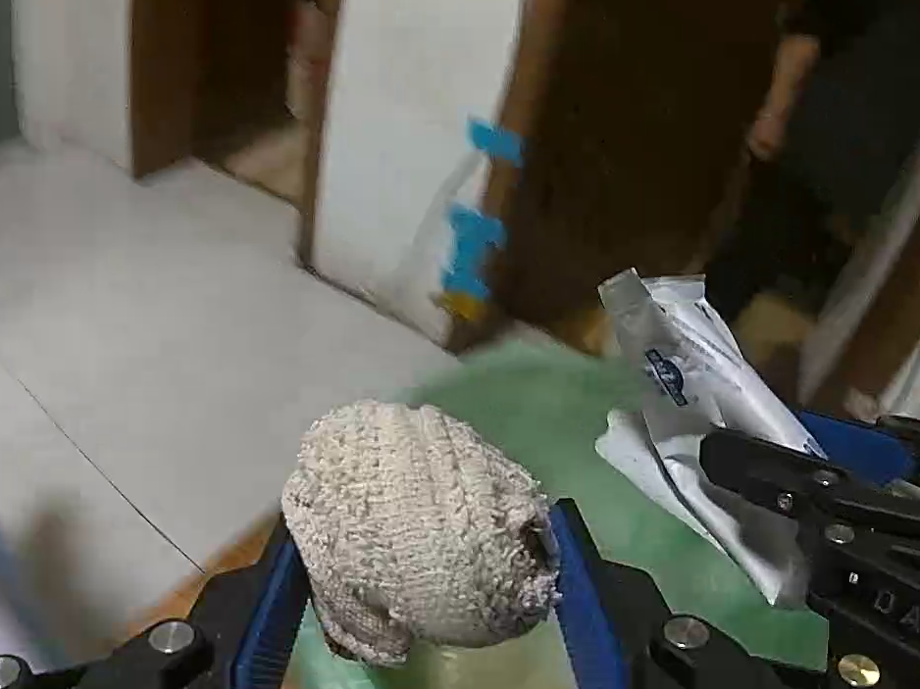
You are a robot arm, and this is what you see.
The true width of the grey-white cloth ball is 4.3 cm.
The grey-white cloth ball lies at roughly 9.2 cm from the camera.
